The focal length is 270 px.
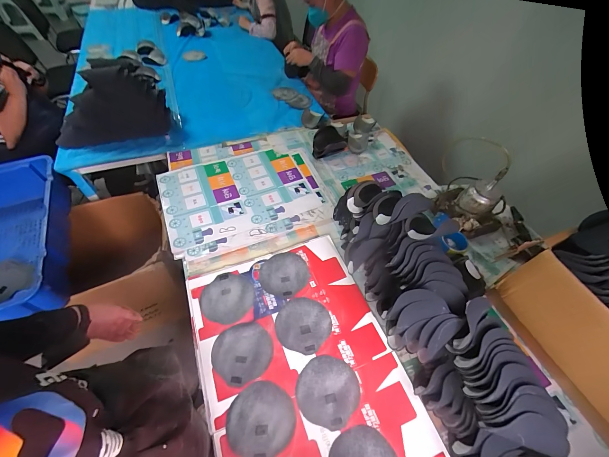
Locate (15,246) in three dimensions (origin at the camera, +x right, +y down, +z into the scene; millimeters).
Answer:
(-1146, 72, 1076)

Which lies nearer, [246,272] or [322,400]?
[322,400]

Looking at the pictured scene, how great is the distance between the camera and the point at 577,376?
62.2cm

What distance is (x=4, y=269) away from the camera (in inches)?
39.65

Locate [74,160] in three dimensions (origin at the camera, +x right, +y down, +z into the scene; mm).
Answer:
(-1011, -297, 1194)

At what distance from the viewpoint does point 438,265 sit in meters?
0.67

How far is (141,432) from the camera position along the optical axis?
14.26 inches

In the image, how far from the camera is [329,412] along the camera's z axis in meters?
0.63

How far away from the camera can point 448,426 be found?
0.60 m

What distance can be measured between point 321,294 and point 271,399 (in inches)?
11.57

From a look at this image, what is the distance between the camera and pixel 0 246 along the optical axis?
107.6 centimetres

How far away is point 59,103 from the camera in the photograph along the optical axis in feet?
6.57

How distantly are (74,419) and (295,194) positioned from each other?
0.89 m

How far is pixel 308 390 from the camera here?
0.66m

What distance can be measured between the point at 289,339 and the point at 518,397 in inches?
19.27

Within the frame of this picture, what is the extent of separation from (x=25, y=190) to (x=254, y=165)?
1016mm

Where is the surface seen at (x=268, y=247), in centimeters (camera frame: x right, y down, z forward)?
(-12.0, 6.4, 90.9)

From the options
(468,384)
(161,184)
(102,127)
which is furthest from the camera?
(102,127)

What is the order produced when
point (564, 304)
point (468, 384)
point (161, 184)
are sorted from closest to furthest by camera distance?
1. point (468, 384)
2. point (564, 304)
3. point (161, 184)

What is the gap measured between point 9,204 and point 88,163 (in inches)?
14.84

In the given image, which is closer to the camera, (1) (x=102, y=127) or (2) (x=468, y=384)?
(2) (x=468, y=384)

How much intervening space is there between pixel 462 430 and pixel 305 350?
0.37 meters
